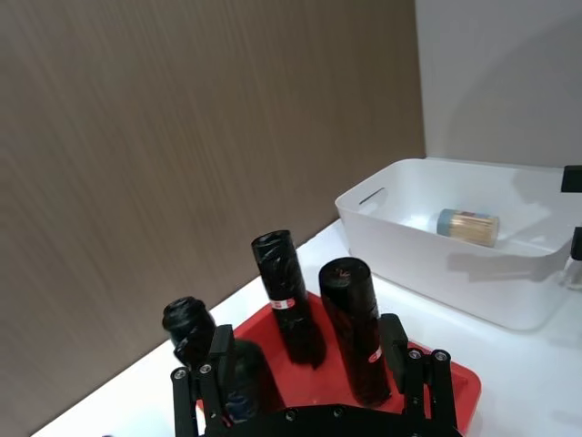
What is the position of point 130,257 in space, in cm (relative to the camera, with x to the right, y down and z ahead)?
(-22.1, 6.0, 48.6)

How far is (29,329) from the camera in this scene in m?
0.424

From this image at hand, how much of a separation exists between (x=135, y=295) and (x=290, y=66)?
43.1 cm

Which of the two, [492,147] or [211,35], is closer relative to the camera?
[211,35]

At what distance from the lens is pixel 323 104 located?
660 millimetres

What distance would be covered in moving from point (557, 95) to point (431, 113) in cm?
26.0

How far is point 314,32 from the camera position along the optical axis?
2.015 feet

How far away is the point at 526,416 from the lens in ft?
1.079

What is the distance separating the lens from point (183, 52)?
1.569ft

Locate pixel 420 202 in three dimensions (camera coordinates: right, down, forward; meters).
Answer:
(0.233, -0.020, 0.653)

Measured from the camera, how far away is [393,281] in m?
0.535

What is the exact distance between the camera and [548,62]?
2.138ft

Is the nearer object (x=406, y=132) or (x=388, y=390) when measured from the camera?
(x=388, y=390)

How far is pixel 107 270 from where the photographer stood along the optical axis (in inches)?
18.51

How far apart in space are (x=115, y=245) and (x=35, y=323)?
4.96 inches

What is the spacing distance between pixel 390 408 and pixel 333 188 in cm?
44.2

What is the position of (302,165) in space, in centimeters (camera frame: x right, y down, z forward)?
(1.7, -8.8, 65.8)

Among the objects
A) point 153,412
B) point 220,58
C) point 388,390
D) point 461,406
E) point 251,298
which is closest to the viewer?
point 461,406

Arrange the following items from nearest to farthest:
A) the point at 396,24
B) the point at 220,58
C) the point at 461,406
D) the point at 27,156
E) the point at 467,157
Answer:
the point at 461,406 → the point at 27,156 → the point at 220,58 → the point at 396,24 → the point at 467,157

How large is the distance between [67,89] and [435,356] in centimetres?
45.2

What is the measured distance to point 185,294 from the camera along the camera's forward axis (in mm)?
553

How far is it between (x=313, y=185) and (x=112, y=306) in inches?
15.47

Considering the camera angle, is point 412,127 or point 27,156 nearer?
point 27,156
